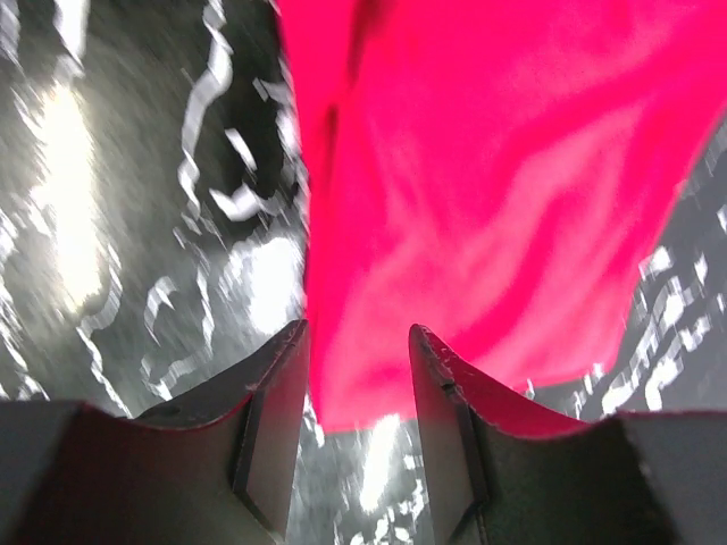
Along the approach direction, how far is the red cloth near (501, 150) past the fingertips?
The red cloth: 0.076 meters.
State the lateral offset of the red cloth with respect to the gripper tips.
0.058 meters to the right, roughly.
